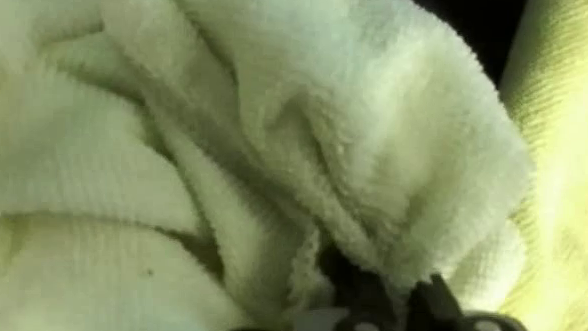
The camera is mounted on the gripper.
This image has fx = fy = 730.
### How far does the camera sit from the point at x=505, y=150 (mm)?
146 millimetres

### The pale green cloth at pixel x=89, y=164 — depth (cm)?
15.4 centimetres

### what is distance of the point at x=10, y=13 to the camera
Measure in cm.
16.3 centimetres

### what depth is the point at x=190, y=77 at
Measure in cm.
15.2 centimetres

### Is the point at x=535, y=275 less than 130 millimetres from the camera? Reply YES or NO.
NO

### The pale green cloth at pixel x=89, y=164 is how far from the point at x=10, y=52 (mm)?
35 millimetres

